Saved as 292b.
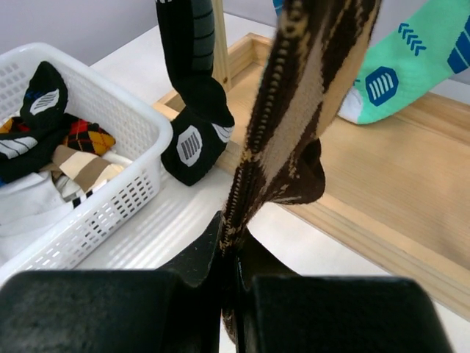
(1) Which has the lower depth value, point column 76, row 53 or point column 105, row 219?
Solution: Point column 105, row 219.
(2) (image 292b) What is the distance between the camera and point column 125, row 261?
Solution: Approx. 33.0cm.
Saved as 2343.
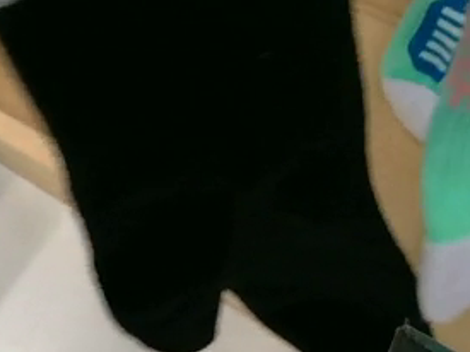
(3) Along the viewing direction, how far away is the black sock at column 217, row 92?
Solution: Approx. 14.3cm.
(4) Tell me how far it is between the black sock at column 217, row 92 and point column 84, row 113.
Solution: Approx. 3.0cm.
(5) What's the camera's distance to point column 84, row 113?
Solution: Approx. 12.6cm.
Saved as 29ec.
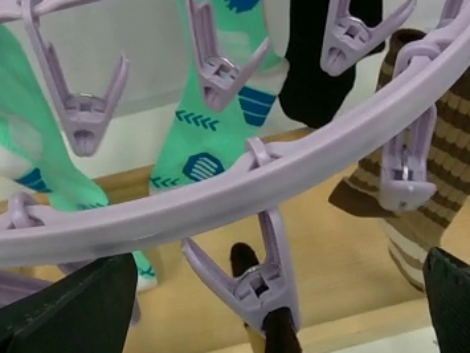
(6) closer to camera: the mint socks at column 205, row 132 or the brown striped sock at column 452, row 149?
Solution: The brown striped sock.
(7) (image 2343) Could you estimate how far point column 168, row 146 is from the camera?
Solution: Approx. 14.6cm.
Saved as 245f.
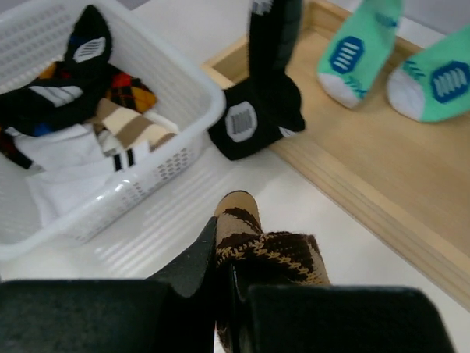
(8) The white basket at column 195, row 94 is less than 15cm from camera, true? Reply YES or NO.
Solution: NO.
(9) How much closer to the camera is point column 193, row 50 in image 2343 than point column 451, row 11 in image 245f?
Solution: 36.4cm.
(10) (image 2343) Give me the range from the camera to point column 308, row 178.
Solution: Approx. 18.5cm.
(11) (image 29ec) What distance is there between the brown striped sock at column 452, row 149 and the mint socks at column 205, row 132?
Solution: Approx. 32.6cm.
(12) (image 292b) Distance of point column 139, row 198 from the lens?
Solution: Approx. 34.1cm.
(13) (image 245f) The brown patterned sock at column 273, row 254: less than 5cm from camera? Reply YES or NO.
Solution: NO.
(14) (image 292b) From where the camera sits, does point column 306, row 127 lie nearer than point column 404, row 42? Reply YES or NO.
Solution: YES.
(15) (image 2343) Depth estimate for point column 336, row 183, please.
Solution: Approx. 19.3cm.
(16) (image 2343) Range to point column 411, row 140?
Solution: Approx. 41.4cm.
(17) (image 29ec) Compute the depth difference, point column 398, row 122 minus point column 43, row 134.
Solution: Approx. -27.4cm.
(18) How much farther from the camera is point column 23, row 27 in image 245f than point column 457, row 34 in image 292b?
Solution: 10.7cm.
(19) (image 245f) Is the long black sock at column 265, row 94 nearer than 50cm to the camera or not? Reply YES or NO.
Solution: YES.
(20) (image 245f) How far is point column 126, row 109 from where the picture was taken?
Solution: Approx. 40.0cm.
